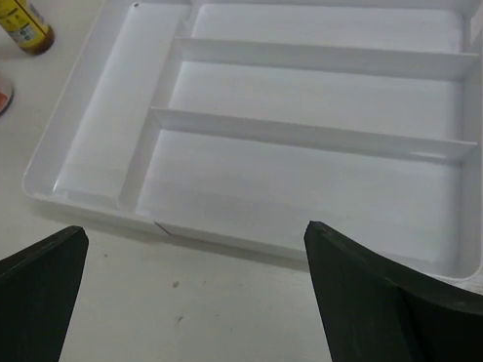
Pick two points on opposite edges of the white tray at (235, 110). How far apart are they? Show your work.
Real span ≈ 36.5 cm
Edge pixels: (51, 120), (482, 128)
Span in the image = √((482 − 51)² + (128 − 120)²) = 431 px
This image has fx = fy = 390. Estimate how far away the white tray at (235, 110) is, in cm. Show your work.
Distance from the camera = focal length × real span / span in the image = 390 × 36.5 / 431 = 33.0 cm
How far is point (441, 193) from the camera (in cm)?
29.7
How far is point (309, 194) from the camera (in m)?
0.319
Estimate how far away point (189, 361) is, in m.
0.292
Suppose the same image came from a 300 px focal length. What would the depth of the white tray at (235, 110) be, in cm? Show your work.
Distance from the camera = focal length × real span / span in the image = 300 × 36.5 / 431 = 25.4 cm
